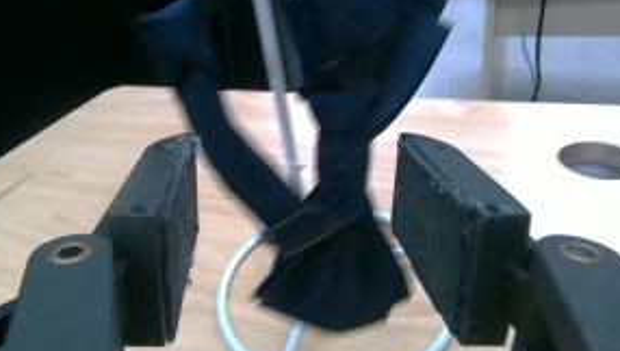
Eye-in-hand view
Which is nearest the camera out of the surface at <204, 50> and the surface at <458, 289>? Return JSON. Answer: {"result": "surface at <458, 289>"}
Nearer to camera: the surface at <454, 250>, or the surface at <44, 81>? Return JSON. Answer: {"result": "surface at <454, 250>"}
What depth does the camera see the surface at <224, 33> at? Answer in centimeters. Round it. Return JSON. Answer: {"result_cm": 136}
Find the distance between the surface at <421, 48> and the camera. Answer in centimeters. Round it. Return JSON. Answer: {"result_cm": 14}
What's the distance from my viewpoint to the surface at <79, 319>? Answer in centimeters. Round it. Return JSON. Answer: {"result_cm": 5}
how far between the surface at <224, 33> and the surface at <458, 289>
Answer in centimeters. Round it. Return JSON. Answer: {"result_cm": 138}
